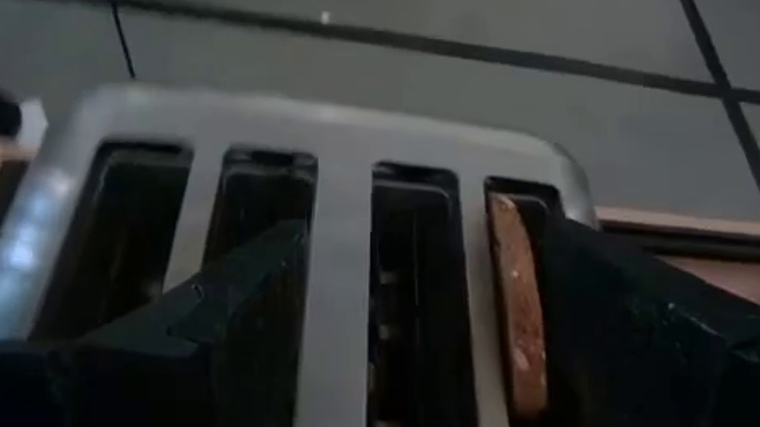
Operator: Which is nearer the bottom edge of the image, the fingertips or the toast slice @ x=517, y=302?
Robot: the toast slice @ x=517, y=302
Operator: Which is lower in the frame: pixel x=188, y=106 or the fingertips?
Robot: the fingertips
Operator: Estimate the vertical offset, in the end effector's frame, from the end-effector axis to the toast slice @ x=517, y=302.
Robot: down: 59 mm
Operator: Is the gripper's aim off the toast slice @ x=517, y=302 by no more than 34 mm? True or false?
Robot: false
